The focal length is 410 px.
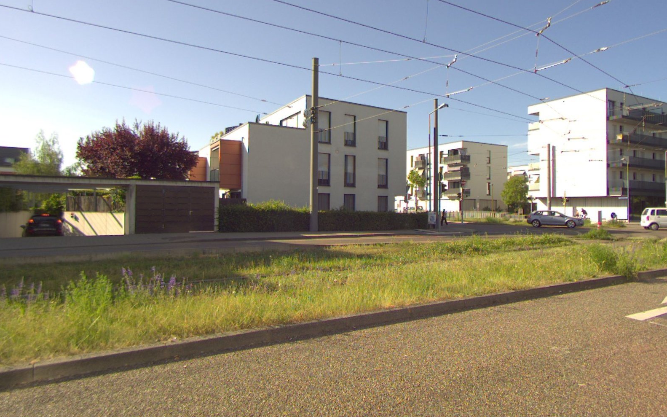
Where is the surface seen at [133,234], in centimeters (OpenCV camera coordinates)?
(-890, 111, 1821)

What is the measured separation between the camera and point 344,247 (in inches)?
527

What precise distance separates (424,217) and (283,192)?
418 inches

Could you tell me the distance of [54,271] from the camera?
8.07 meters

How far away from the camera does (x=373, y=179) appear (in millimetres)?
32278

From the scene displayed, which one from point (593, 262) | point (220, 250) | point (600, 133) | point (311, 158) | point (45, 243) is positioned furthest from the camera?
point (600, 133)

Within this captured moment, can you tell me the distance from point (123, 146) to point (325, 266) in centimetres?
2112

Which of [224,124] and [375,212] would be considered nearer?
[375,212]

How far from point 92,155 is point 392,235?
73.6ft

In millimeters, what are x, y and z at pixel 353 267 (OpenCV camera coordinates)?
(460, 1319, 9797)

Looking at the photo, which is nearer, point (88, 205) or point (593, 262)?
point (593, 262)

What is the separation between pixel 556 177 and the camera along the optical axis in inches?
2318

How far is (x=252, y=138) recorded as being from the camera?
26.8m

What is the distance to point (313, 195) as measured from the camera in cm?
2449

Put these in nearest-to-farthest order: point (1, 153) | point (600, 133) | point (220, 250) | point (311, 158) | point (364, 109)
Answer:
point (220, 250) → point (311, 158) → point (364, 109) → point (600, 133) → point (1, 153)

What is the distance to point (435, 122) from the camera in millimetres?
33823

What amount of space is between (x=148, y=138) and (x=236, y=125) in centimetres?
573

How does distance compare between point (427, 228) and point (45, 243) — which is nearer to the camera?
point (45, 243)

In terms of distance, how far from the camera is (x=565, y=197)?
195ft

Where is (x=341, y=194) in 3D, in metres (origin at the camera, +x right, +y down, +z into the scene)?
(0.61, -1.00, 30.78)

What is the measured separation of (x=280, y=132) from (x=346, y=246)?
15165 mm

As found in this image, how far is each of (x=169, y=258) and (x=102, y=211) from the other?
61.4ft

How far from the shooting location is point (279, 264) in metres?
9.73
